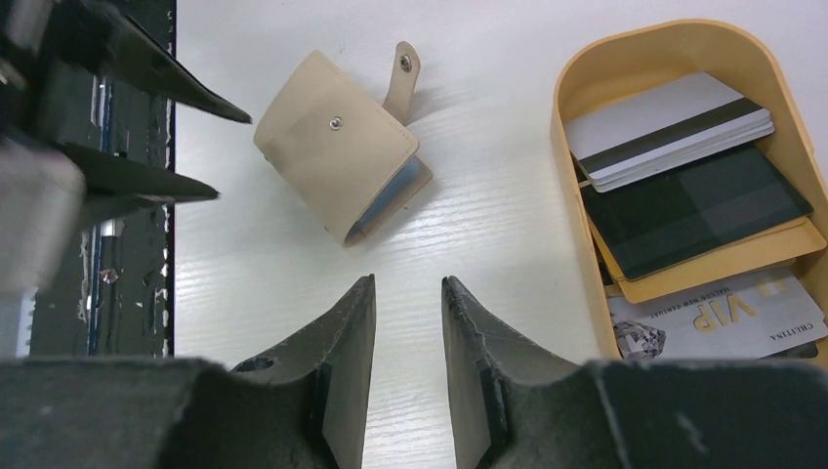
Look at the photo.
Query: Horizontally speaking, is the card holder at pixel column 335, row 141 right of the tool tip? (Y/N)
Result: N
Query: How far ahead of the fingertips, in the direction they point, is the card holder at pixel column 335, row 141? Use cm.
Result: Around 12.5 cm to go.
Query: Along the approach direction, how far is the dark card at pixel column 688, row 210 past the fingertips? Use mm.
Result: Around 55 mm to go.
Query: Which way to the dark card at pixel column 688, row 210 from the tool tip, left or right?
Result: Right, judging by the image.
